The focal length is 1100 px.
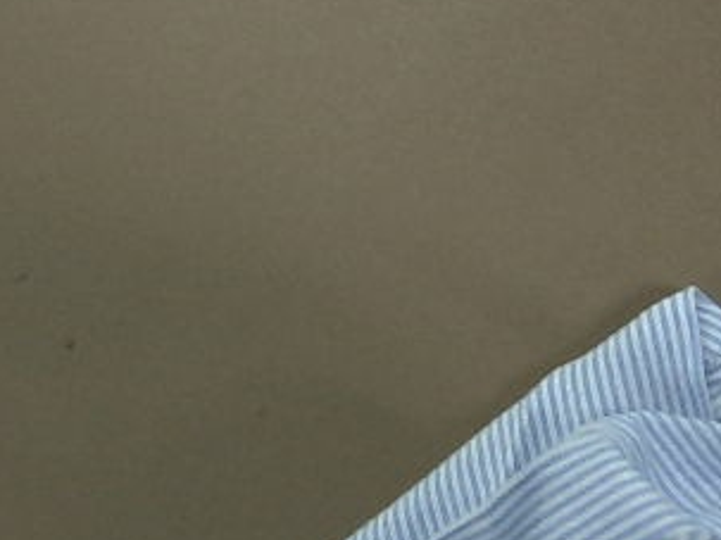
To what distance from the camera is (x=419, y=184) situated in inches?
9.69

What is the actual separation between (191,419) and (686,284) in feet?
0.373

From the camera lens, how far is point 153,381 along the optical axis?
0.256 metres

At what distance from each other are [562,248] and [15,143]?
0.135 m

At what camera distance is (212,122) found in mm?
259

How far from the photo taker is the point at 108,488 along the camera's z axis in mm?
256

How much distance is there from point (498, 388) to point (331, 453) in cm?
4.0

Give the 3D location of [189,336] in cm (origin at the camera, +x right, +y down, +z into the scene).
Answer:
(-4.0, 1.5, 25.5)

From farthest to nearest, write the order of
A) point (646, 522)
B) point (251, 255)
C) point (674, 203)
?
point (251, 255), point (674, 203), point (646, 522)

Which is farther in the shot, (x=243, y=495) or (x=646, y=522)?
(x=243, y=495)

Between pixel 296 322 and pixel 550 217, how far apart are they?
0.202ft

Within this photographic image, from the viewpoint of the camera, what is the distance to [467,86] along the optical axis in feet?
0.807

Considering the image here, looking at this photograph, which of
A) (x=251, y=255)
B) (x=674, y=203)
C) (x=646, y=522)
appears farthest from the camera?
(x=251, y=255)

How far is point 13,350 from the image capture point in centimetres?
26.5

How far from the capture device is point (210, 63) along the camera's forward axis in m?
0.260

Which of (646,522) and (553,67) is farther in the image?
(553,67)

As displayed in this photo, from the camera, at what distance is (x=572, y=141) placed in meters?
0.239

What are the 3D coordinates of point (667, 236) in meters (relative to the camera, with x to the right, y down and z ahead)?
(0.065, -0.007, 0.233)

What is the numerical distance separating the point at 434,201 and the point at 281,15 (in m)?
0.058

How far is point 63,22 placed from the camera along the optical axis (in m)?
0.270

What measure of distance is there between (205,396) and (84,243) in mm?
48

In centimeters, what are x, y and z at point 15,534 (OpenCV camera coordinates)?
(-8.1, 6.2, 26.0)

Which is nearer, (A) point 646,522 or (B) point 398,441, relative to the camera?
(A) point 646,522
